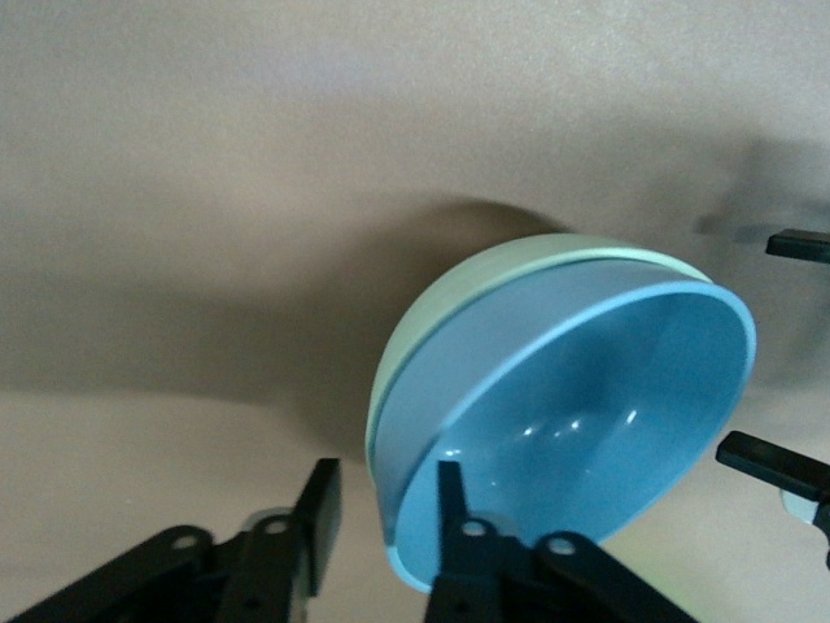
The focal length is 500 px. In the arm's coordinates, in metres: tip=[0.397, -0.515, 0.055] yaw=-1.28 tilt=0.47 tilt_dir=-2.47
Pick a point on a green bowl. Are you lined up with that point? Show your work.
Green bowl: at (446, 305)
Where the gripper would land: (387, 507)
Gap right in the image ≈ 0.024 m
Gap up in the image ≈ 0.065 m
Image right, in the arm's axes = (cos(yaw), sin(yaw)) = (cos(-1.28), sin(-1.28)) = (0.287, -0.958)
Image up, in the arm's axes = (-sin(yaw), cos(yaw)) = (0.958, 0.287)
Move = gap right × image right + gap up × image up = 0.024 × (0.287, -0.958) + 0.065 × (0.958, 0.287) = (0.069, -0.004) m
New position = tip + move = (0.397, -0.515) + (0.069, -0.004) = (0.466, -0.519) m
Distance to move = √(0.069² + (-0.004)²) = 0.069 m
Lined up (within 0.02 m)? 0.069 ≥ 0.02, so no
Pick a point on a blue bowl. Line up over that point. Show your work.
Blue bowl: at (585, 415)
Where the gripper would land: (387, 507)
Gap right in the image ≈ 0.092 m
Gap up in the image ≈ -0.012 m, after correcting for the viewing angle (in raw pixels, the point is above the landing spot)
Image right, in the arm's axes = (cos(yaw), sin(yaw)) = (cos(-1.28), sin(-1.28)) = (0.287, -0.958)
Image up, in the arm's axes = (-sin(yaw), cos(yaw)) = (0.958, 0.287)
Move = gap right × image right + gap up × image up = 0.092 × (0.287, -0.958) + (-0.012) × (0.958, 0.287) = (0.015, -0.092) m
New position = tip + move = (0.397, -0.515) + (0.015, -0.092) = (0.412, -0.607) m
Distance to move = √(0.015² + (-0.092)²) = 0.093 m
Lined up before moving (within 0.02 m)? 0.093 ≥ 0.02, so no
